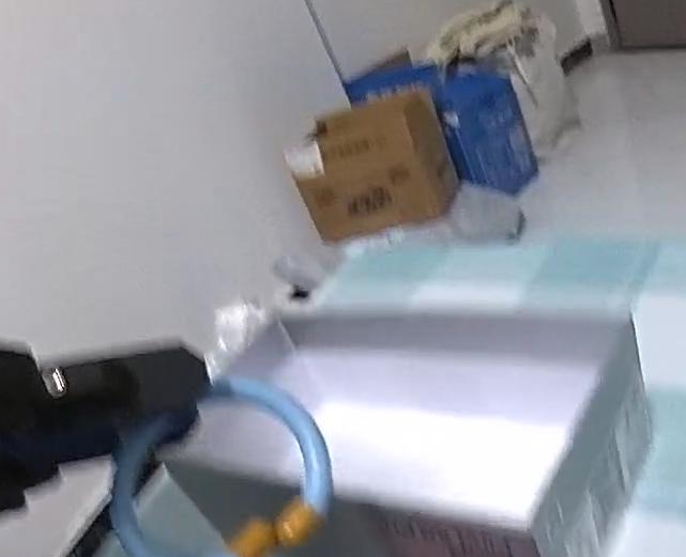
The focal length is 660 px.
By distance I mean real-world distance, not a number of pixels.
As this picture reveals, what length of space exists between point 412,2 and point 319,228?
74.3 centimetres

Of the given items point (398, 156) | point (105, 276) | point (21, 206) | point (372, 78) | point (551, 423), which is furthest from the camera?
point (372, 78)

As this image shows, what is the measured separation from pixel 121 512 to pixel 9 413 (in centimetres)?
4.3

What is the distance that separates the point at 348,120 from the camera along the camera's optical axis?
134.0 cm

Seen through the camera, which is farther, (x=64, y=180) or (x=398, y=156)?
(x=398, y=156)

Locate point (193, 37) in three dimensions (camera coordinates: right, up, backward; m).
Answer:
(-0.299, 0.475, -1.198)

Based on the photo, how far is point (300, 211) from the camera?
4.593 feet

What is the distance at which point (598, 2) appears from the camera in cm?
233.1

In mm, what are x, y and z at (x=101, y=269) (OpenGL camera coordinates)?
(-415, 37, -1090)

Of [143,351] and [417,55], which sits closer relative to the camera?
[143,351]

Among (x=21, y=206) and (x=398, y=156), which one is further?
(x=398, y=156)

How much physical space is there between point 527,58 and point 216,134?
74.6 cm

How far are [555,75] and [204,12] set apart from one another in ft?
2.883

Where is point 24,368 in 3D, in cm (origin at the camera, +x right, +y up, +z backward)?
(-7.2, -1.5, -13.5)

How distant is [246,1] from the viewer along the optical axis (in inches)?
50.44

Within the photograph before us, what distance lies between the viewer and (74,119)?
1.043m

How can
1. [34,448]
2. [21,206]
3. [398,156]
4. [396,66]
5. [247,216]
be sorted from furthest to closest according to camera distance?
[396,66]
[247,216]
[398,156]
[21,206]
[34,448]

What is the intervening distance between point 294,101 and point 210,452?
118.1 centimetres

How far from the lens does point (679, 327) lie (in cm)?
29.1

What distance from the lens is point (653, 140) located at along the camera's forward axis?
1542mm

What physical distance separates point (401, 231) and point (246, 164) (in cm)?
34.0

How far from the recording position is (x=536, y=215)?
1396mm

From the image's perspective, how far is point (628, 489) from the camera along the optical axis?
0.214m
